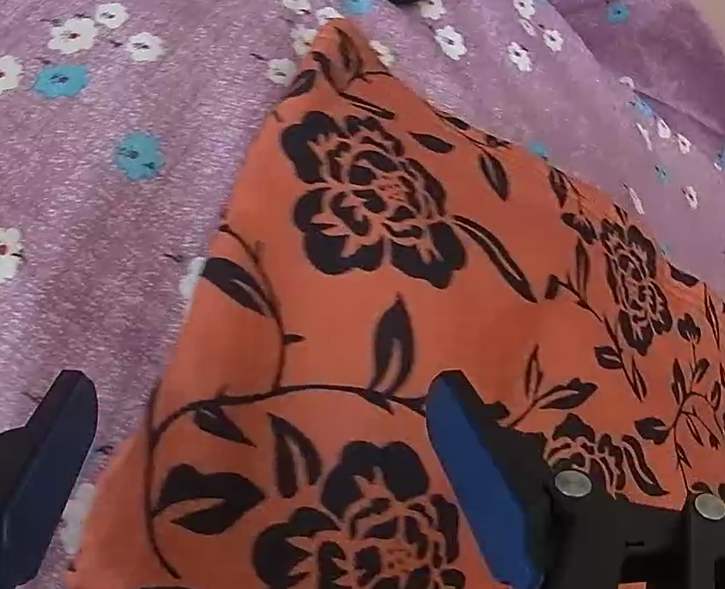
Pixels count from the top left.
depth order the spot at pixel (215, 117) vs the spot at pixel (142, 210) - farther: The spot at pixel (215, 117).
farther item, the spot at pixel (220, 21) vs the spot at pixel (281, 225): The spot at pixel (220, 21).
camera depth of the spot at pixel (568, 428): 200 millimetres.
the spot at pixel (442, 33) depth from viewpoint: 313 millimetres.
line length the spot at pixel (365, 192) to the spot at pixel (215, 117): 76 millimetres.
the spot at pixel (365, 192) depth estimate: 185 millimetres.
